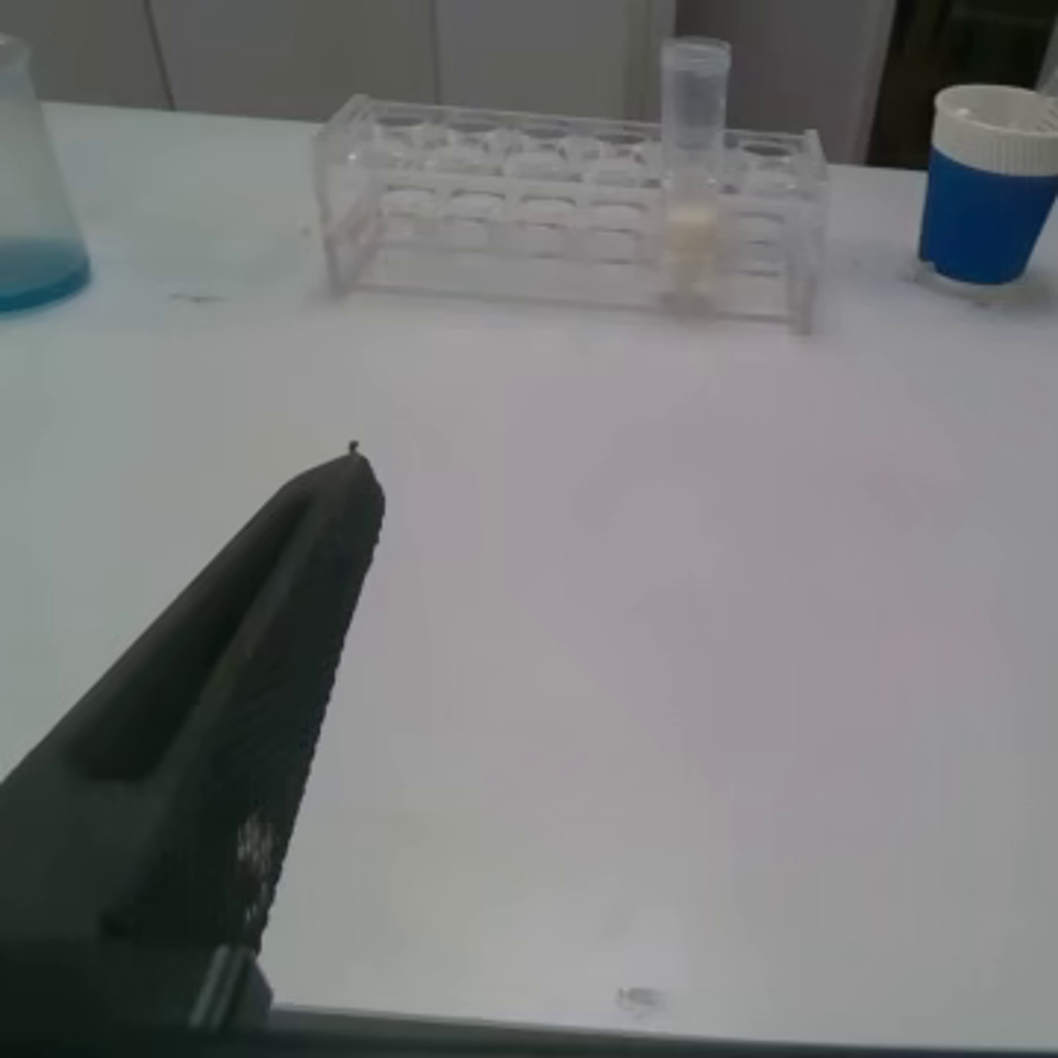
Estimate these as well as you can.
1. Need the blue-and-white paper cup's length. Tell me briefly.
Around 10 cm, longest side.
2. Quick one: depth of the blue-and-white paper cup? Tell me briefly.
45 cm, roughly.
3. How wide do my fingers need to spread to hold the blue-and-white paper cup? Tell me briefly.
The blue-and-white paper cup: about 6 cm.
